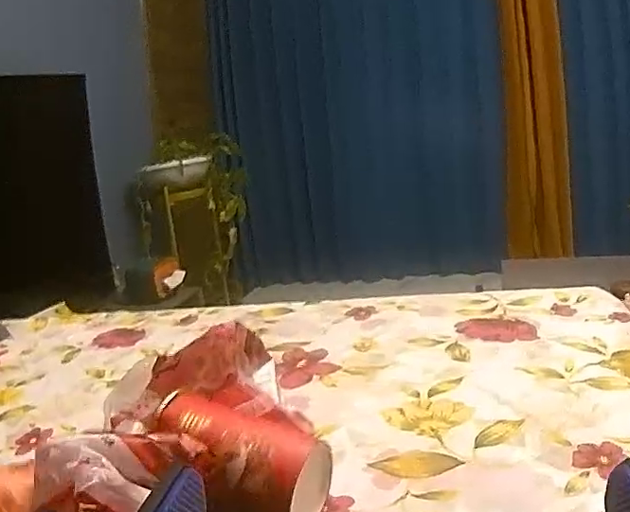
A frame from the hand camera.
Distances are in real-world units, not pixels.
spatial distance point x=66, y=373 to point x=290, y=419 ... 32 centimetres
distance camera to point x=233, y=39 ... 336 centimetres
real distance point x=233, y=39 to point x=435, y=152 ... 139 centimetres
